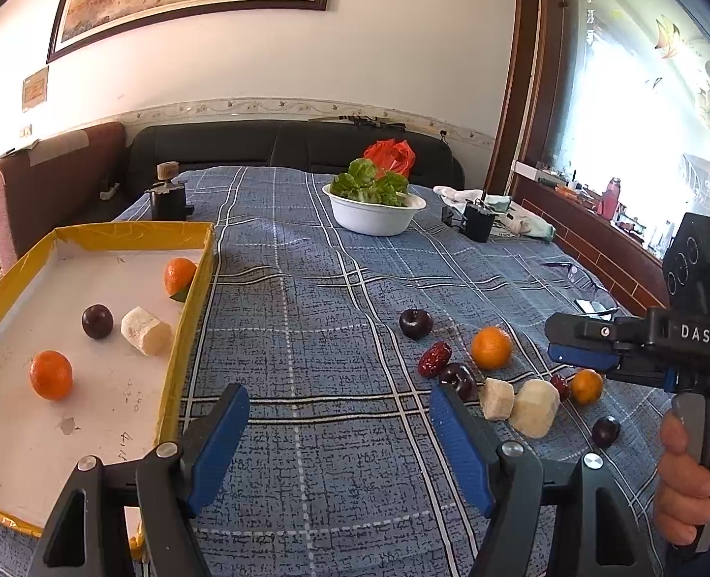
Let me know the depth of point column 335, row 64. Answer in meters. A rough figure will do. I'd estimate 1.36 meters.
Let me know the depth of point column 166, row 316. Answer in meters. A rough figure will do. I'd estimate 0.22 meters.
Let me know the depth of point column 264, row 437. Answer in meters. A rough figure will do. I'd estimate 0.16 meters.
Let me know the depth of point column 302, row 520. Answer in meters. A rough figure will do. I'd estimate 0.12 meters.
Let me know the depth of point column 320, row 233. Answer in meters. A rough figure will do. I'd estimate 0.40 meters.
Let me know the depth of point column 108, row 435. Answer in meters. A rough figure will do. I'd estimate 0.12 meters.
